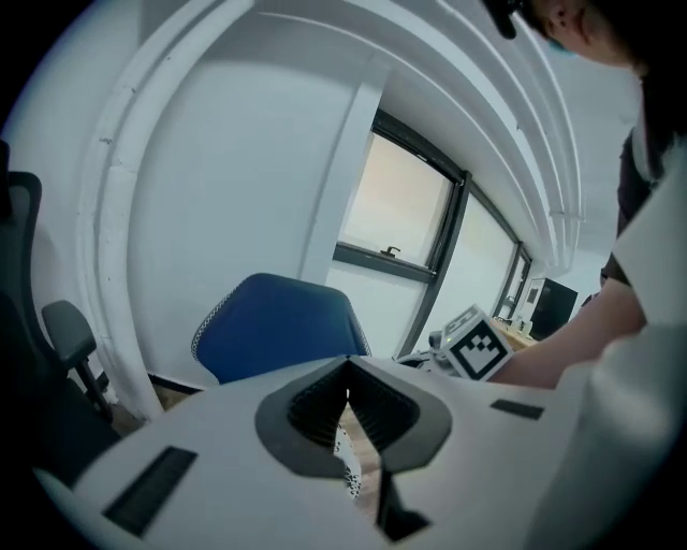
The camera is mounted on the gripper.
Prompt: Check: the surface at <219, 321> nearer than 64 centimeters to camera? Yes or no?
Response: yes

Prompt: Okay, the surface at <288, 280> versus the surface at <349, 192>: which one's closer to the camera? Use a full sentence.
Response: Comparing the surface at <288, 280> with the surface at <349, 192>, the nearer to the camera is the surface at <288, 280>.

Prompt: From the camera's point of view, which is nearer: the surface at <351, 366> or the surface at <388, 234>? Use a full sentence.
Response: The nearer to the camera, of the surface at <351, 366> and the surface at <388, 234>, is the surface at <351, 366>.

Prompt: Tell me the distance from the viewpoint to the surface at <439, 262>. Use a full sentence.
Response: The distance between the lens and the surface at <439, 262> is 110.9 centimeters.

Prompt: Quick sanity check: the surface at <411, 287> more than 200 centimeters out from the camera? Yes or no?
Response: no

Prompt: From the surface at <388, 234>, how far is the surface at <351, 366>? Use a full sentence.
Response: The 3D distance between the surface at <388, 234> and the surface at <351, 366> comes to 100.0 centimeters.

